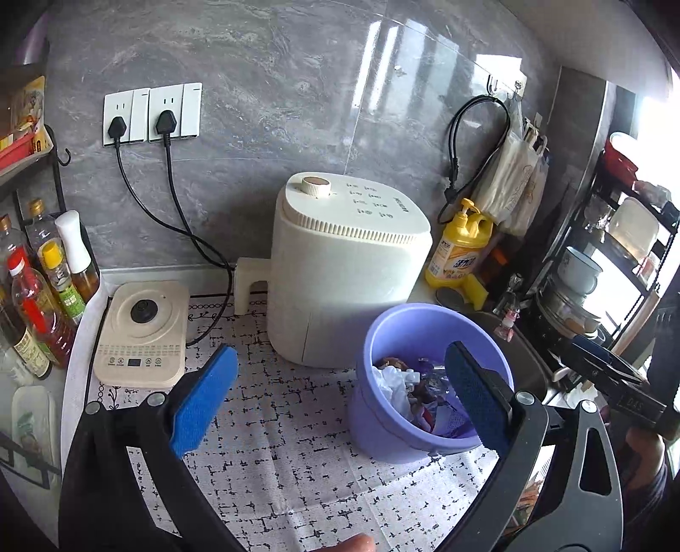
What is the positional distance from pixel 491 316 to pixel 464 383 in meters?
0.61

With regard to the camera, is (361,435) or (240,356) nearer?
(361,435)

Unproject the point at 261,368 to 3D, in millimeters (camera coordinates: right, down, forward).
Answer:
(-124, 153, 385)

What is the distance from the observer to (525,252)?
614 mm

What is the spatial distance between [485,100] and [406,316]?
499 mm

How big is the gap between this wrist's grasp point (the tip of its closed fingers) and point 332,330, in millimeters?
214

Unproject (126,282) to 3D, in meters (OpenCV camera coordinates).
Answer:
(-0.435, 0.021, 0.405)

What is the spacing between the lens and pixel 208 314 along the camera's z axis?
17.42 inches

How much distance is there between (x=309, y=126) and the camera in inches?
15.00

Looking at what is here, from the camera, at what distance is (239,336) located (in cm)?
42.2

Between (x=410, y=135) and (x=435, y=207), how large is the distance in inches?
7.66

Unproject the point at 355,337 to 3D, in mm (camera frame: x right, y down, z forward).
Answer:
(23, 91, 357)

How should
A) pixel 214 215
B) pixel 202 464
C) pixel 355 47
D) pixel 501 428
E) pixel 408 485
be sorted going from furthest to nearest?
1. pixel 214 215
2. pixel 355 47
3. pixel 408 485
4. pixel 202 464
5. pixel 501 428

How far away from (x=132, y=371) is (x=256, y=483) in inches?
9.51

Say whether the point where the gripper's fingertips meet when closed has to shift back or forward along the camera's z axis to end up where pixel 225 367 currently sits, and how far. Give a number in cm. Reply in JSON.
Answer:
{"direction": "back", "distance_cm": 2.8}

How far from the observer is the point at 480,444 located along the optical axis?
18.5 centimetres

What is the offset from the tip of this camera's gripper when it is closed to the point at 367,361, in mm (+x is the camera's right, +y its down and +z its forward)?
(27, 52, 113)

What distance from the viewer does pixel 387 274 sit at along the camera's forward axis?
299 mm

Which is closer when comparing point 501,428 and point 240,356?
point 501,428

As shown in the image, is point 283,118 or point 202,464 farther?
point 283,118

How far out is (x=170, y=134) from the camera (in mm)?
296

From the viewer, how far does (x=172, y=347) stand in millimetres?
338

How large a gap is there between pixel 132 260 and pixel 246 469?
430 millimetres

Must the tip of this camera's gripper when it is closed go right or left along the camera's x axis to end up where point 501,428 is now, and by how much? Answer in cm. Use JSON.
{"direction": "right", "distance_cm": 5.3}

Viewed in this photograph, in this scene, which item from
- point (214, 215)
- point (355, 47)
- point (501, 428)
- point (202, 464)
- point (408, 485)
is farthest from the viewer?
point (214, 215)

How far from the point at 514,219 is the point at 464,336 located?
448 mm

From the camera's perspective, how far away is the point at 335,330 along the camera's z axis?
1.123 feet
